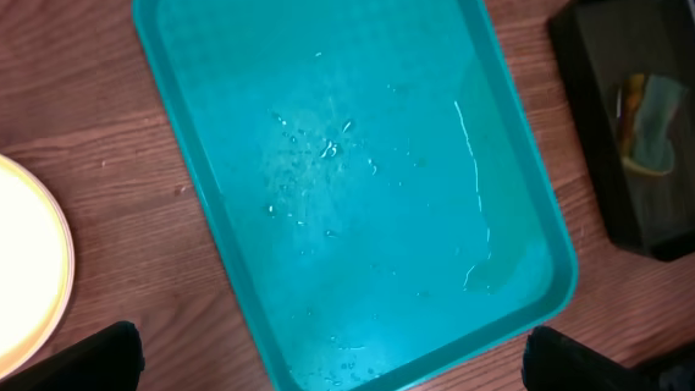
> Assess if the yellow-and-green sponge at pixel (x=651, y=121) is at a larger distance from the camera than pixel (x=283, y=226). Answer yes or no.
Yes
> In this picture, how far from the camera is the smaller black rectangular tray at pixel (x=595, y=127), in centimeters?
About 38.7 centimeters
> Distance of pixel (x=403, y=313) from the lens, in centimeters?
About 35.8 centimeters
> Range to pixel (x=251, y=323), in centimeters?
About 31.6 centimeters
> Tell me how far into the scene pixel (x=156, y=108) sits, measured from the camera. (Unit: centimeters)
About 32.7 centimeters
